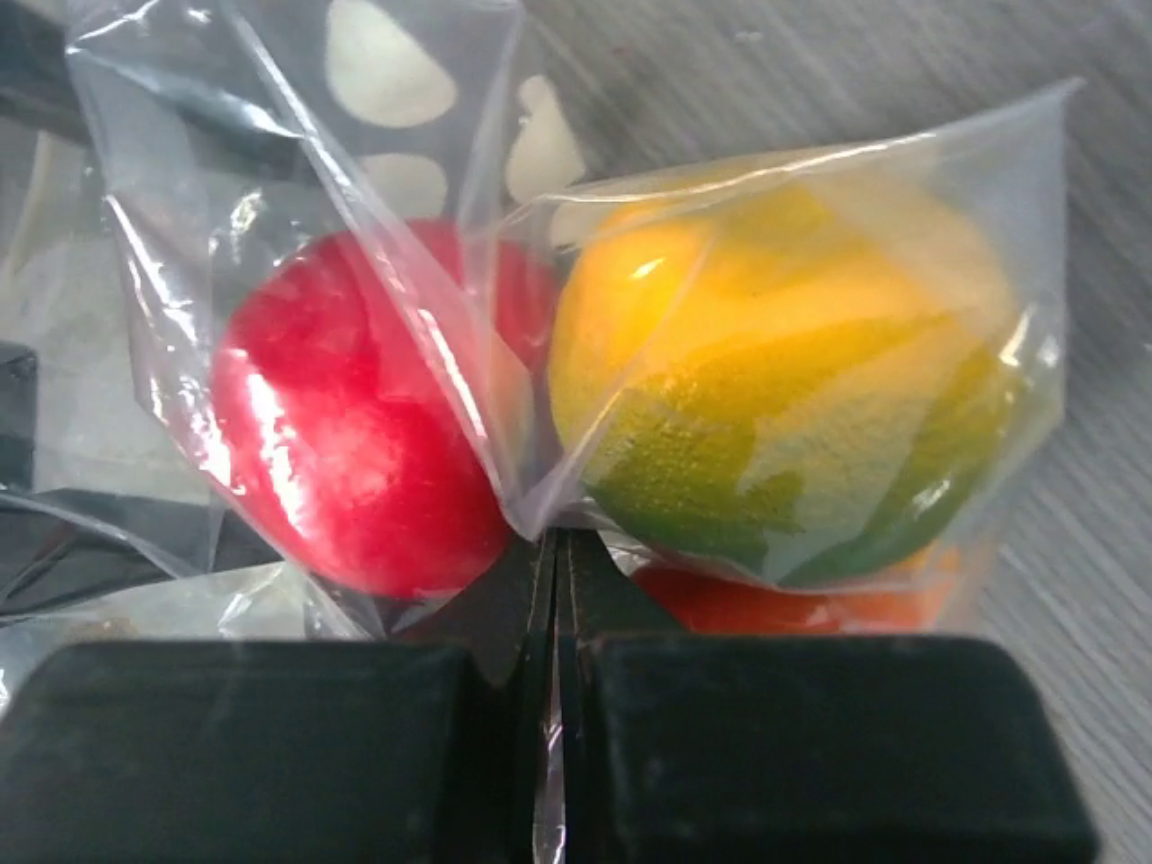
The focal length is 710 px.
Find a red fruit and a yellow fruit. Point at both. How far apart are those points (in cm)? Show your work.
Red fruit: pixel (357, 472), depth ≈ 12.5 cm
Yellow fruit: pixel (782, 382), depth ≈ 10.0 cm
Difference across the image ≈ 6.9 cm
Depth difference = 12.5 - 10.0 = 2.5 cm
Total distance = √(difference across the image² + depth difference²) = √(6.9² + 2.5²) = 7.3 cm
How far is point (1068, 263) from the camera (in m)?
0.137
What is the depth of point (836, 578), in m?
0.110
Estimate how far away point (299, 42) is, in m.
0.163
